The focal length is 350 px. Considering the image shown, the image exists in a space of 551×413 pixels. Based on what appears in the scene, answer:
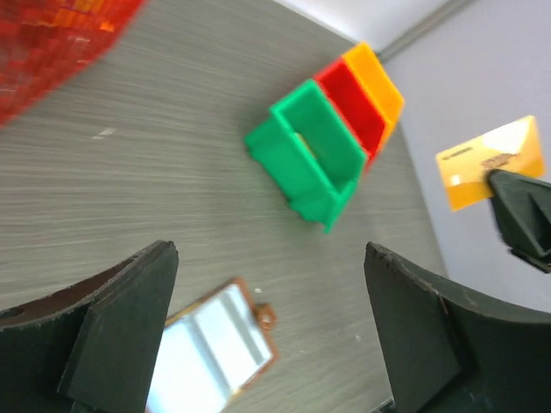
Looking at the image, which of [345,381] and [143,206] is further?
[345,381]

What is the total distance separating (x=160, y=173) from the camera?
0.37 metres

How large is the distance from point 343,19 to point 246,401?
0.77 meters

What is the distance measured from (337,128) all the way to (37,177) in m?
0.37

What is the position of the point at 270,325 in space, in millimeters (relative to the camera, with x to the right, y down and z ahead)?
(-6, 134, 384)

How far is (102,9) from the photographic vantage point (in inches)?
10.16

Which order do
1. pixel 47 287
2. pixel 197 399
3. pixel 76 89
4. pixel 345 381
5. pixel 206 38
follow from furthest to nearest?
pixel 206 38, pixel 345 381, pixel 76 89, pixel 197 399, pixel 47 287

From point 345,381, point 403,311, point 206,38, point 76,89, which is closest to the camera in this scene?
point 403,311

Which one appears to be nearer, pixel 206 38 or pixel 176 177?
pixel 176 177

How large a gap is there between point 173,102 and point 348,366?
40.9 centimetres

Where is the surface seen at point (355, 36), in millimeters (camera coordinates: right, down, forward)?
(193, -412, 827)

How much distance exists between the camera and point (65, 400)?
0.07m

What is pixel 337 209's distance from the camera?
1.590 ft

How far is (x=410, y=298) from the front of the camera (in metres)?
0.10

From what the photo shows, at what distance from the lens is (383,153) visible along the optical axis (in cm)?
71.9

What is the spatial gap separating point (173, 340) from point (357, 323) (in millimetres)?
286

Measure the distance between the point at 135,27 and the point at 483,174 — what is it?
412mm

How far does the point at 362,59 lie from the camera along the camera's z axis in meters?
0.65

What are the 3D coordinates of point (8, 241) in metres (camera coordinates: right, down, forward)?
(-0.211, 0.028, 0.269)

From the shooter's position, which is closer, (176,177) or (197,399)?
(197,399)

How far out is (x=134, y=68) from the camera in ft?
1.29

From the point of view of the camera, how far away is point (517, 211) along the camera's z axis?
0.28 meters

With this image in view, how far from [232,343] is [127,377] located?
0.899 feet
